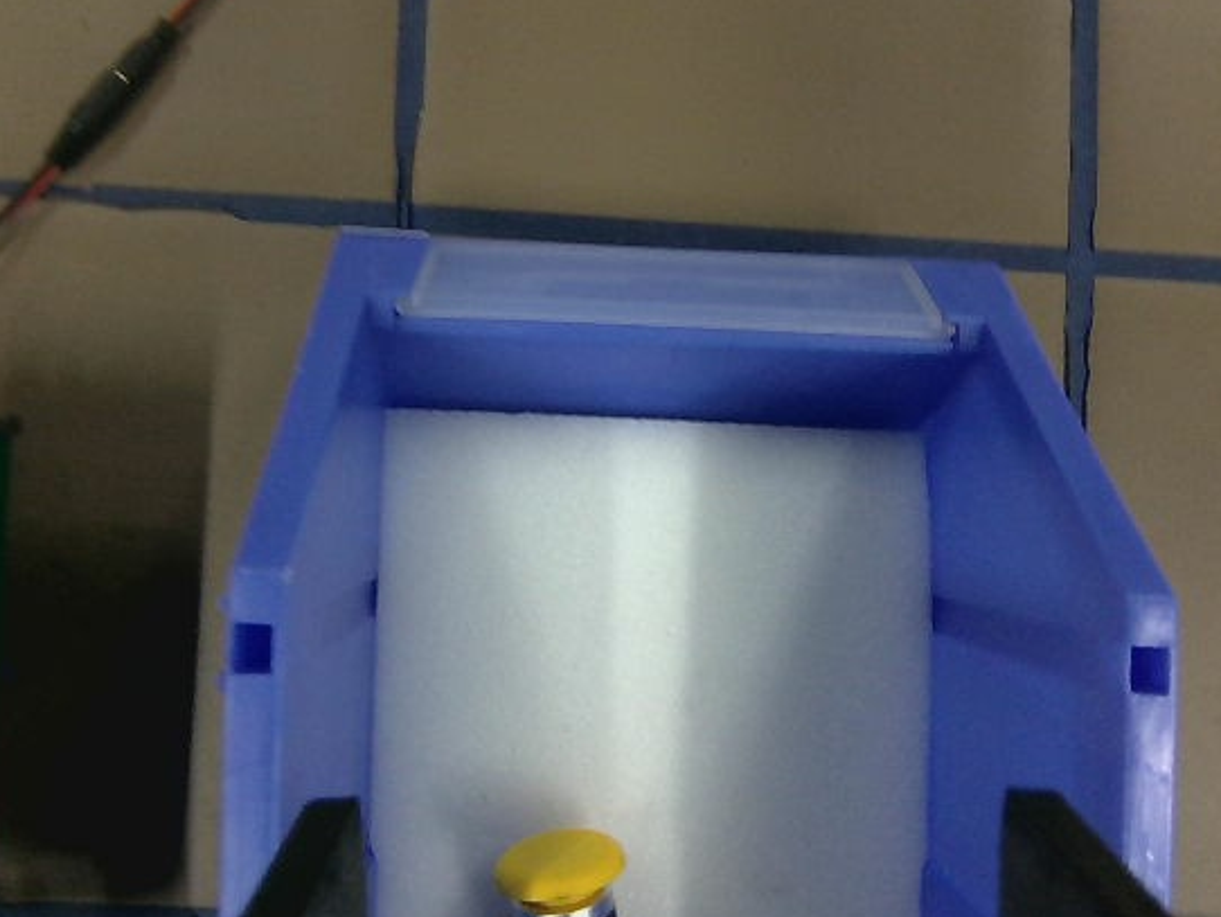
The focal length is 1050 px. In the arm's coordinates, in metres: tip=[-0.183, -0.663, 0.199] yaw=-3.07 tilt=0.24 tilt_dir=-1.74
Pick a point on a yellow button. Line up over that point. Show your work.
Yellow button: pixel (557, 870)
Spot straight below the gripper: (610, 693)
Error right in the picture ≈ -0.017 m
Error up in the picture ≈ -0.047 m
Picture right, in the arm's axes = (cos(yaw), sin(yaw)) = (cos(-3.07), sin(-3.07)) = (-0.997, -0.072)
Picture up, in the arm's axes = (-sin(yaw), cos(yaw)) = (0.072, -0.997)
Move = error right × picture right + error up × picture up = -0.017 × (-0.997, -0.072) + (-0.047) × (0.072, -0.997) = (0.014, 0.048) m
Target = tip + move = (-0.183, -0.663) + (0.014, 0.048) = (-0.169, -0.615) m
Distance to move = √(0.014² + 0.048²) = 0.050 m
Lined up already (within 0.02 m)? 0.050 ≥ 0.02, so no
